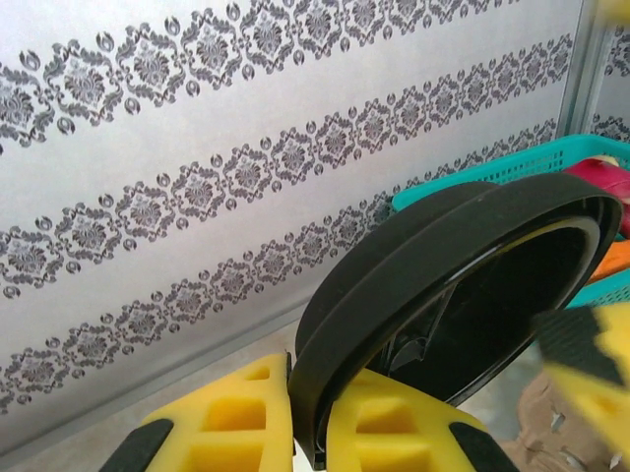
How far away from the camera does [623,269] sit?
0.396 m

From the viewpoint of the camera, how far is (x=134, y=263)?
0.433 metres

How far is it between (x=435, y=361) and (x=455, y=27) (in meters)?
0.502

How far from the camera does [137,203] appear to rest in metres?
0.405

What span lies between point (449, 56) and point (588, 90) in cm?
29.8

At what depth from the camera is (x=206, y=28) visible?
1.194 ft

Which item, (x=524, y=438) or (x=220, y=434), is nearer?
(x=220, y=434)

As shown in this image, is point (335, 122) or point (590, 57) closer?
point (335, 122)

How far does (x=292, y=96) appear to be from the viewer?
0.433 meters

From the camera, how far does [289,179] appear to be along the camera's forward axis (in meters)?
0.480

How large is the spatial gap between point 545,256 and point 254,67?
0.369 metres

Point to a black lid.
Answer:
(472, 265)

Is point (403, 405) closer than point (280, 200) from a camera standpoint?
Yes

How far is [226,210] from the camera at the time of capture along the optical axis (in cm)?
45.8

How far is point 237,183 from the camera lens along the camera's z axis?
0.449 metres

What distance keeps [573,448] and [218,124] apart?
0.457 metres

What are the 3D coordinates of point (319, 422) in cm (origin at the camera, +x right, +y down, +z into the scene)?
(0.2, 3.4, 7.2)

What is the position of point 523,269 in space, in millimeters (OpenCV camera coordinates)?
(62, 9, 111)
